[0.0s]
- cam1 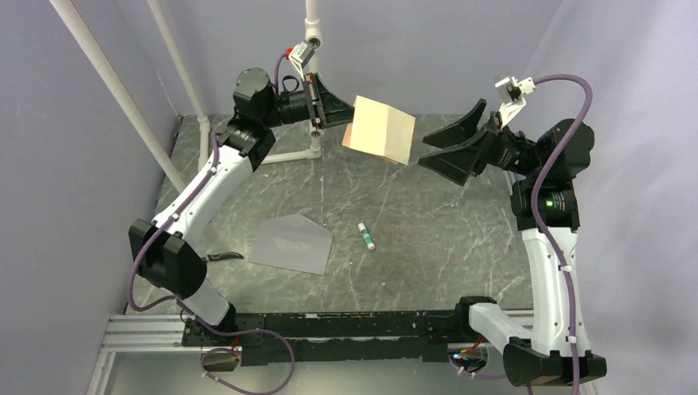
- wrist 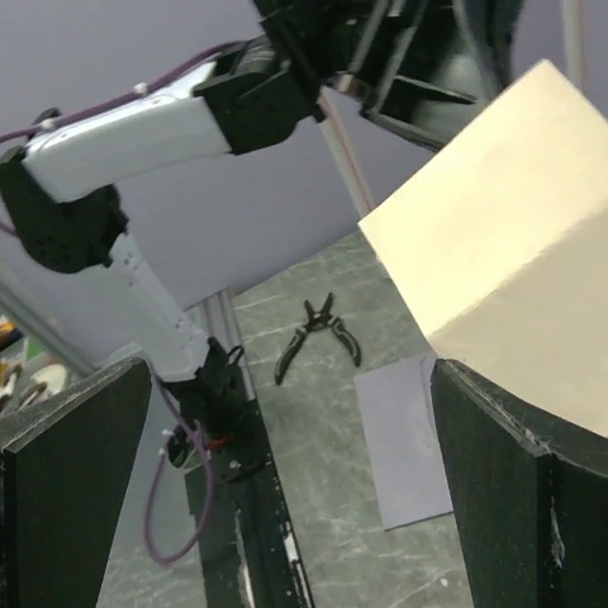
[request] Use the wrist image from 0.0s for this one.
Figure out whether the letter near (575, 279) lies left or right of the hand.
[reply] right
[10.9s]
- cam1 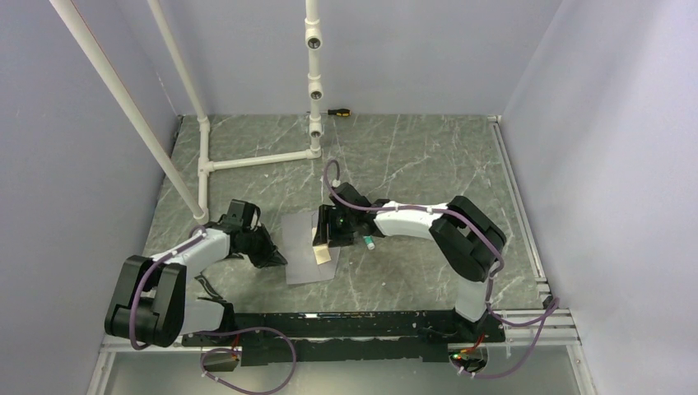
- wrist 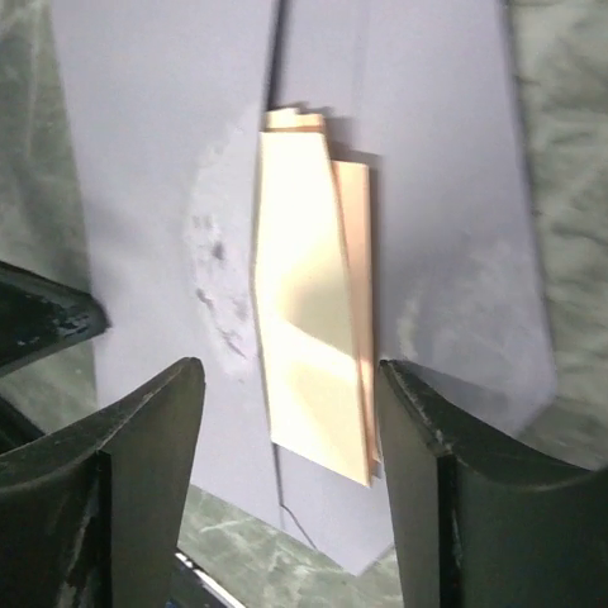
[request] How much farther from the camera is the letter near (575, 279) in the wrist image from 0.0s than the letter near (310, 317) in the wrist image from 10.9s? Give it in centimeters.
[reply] 5.3
